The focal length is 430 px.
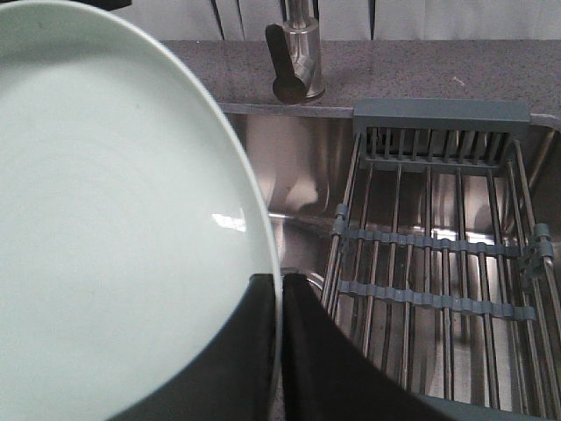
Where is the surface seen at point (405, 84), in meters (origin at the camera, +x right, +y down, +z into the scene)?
(0.165, -0.149, 0.567)

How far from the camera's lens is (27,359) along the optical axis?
16.3cm

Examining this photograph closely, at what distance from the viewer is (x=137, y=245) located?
6.21 inches

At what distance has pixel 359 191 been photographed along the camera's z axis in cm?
56.4

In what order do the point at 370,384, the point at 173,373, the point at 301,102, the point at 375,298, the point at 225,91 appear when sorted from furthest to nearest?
the point at 225,91, the point at 301,102, the point at 375,298, the point at 173,373, the point at 370,384

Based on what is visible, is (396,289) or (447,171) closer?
(396,289)

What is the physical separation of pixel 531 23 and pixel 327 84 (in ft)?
0.932

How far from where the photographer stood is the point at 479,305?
0.416 metres

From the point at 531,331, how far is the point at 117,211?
14.87 inches

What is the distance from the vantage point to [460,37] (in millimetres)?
627

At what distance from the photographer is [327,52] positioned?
0.655 meters

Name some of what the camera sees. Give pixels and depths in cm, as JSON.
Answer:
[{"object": "plate", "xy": [115, 202], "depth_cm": 16.0}]

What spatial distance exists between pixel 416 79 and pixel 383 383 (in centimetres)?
56.1

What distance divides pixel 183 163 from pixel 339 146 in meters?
0.452

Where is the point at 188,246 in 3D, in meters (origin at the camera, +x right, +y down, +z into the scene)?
(-0.032, 0.017, 0.155)

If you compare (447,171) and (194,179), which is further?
(447,171)

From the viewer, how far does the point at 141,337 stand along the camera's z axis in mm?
156

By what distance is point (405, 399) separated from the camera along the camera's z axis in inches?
2.58
